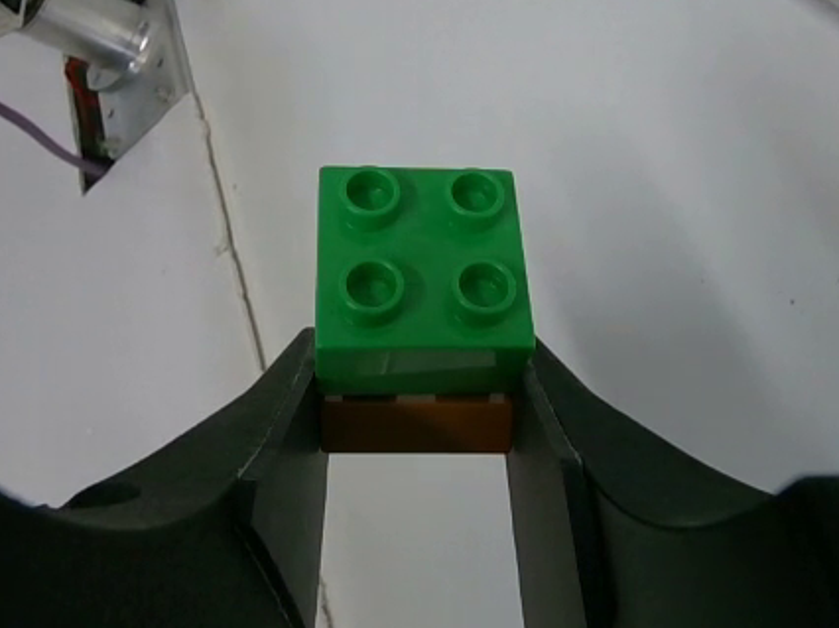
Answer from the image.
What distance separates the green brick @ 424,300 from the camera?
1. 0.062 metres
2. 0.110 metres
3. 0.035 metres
2.
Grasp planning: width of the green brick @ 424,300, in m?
0.030 metres
